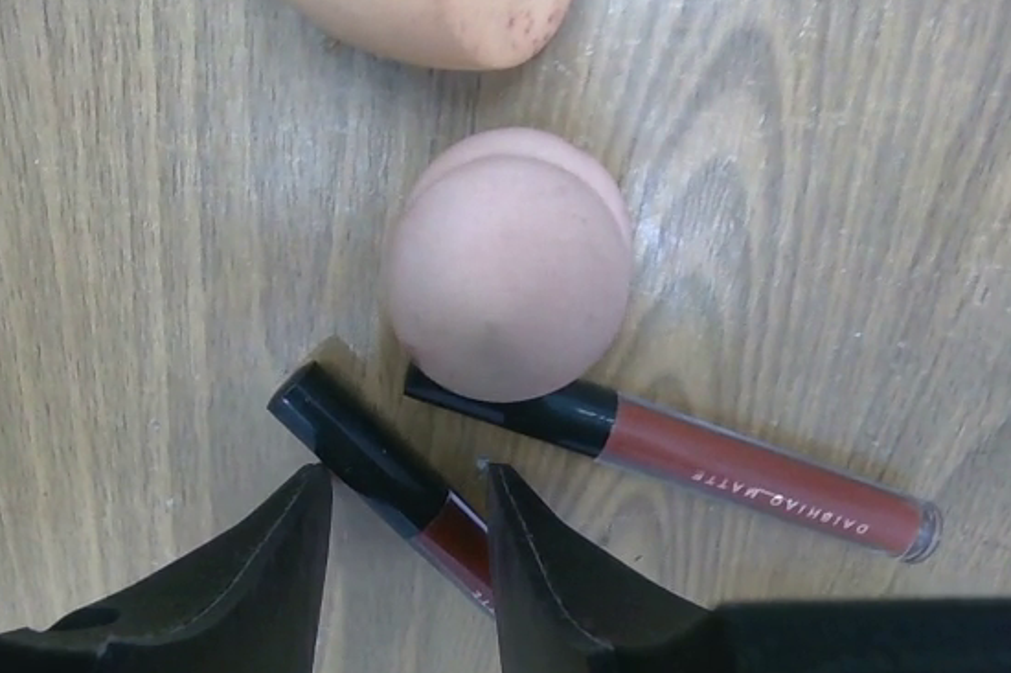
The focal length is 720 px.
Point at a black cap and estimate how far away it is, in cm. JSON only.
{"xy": [363, 453], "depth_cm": 14.0}
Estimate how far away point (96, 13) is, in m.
0.126
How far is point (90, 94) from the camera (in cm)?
13.2
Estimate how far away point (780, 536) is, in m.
0.149
